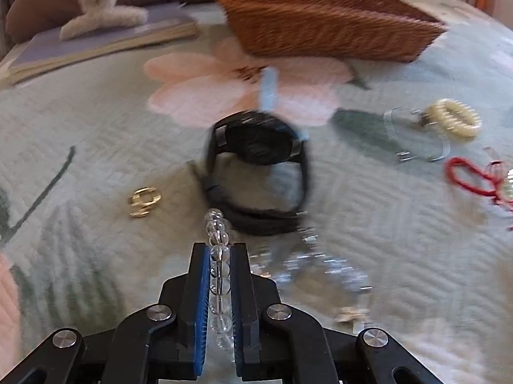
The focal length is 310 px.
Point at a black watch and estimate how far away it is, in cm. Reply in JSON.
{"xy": [259, 139], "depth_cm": 17.3}
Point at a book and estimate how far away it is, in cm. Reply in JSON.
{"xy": [44, 53], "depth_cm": 34.7}
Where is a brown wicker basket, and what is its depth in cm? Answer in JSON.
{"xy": [273, 17], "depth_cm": 26.2}
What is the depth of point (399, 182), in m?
0.181
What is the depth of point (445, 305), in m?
0.119
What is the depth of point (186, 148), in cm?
21.2
